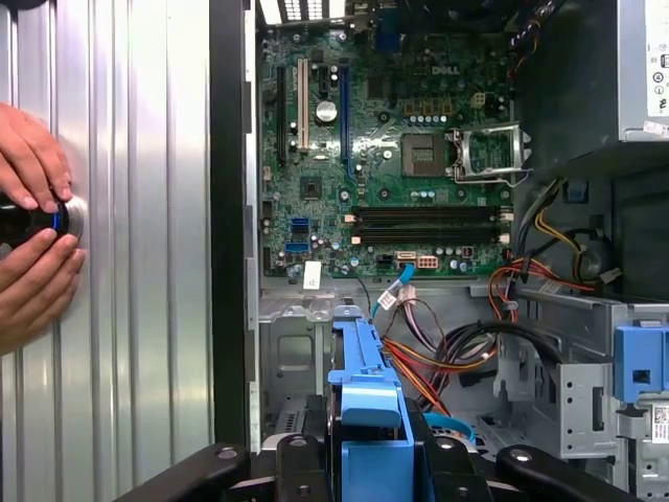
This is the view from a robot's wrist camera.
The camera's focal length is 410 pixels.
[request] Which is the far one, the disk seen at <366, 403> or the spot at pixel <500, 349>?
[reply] the spot at pixel <500, 349>
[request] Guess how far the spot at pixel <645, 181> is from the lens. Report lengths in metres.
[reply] around 0.37 meters
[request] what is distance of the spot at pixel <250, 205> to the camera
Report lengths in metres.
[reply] around 0.25 meters
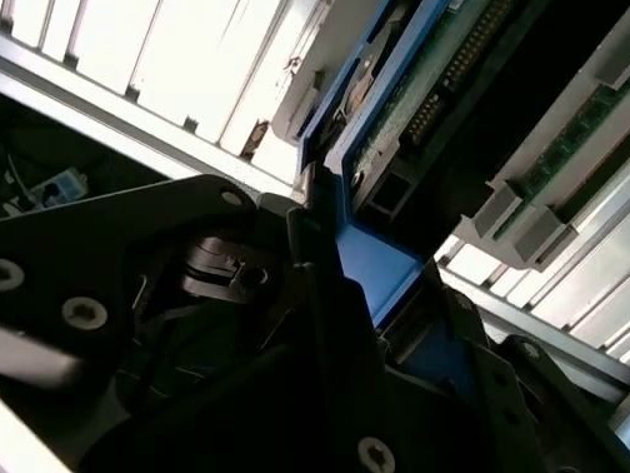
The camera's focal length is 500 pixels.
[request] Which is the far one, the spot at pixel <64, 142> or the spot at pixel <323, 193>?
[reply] the spot at pixel <64, 142>
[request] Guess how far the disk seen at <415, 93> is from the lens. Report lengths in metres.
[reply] around 0.13 meters
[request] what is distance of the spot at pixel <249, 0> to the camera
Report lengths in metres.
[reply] around 0.28 meters
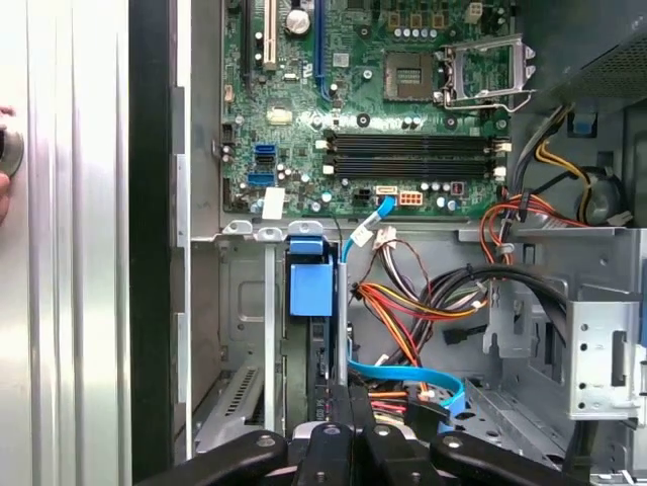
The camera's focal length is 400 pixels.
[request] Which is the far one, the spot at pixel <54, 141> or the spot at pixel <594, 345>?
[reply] the spot at pixel <54, 141>
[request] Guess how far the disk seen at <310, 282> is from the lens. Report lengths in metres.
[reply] around 0.20 meters
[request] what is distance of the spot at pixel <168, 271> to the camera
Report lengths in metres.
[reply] around 0.19 meters
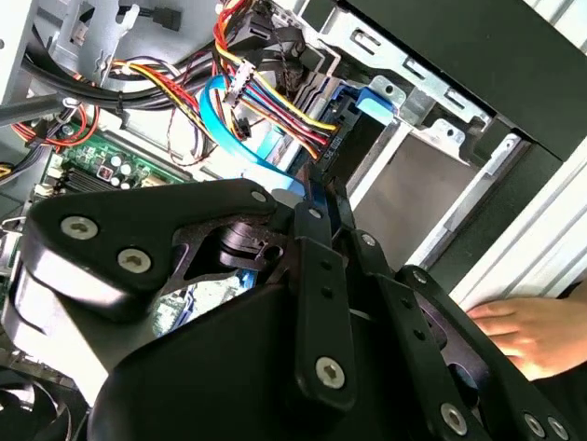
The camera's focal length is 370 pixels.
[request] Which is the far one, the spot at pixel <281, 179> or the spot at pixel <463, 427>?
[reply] the spot at pixel <281, 179>
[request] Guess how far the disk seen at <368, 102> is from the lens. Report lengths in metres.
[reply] around 0.16 meters
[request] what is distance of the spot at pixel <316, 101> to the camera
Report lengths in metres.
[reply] around 0.17 meters
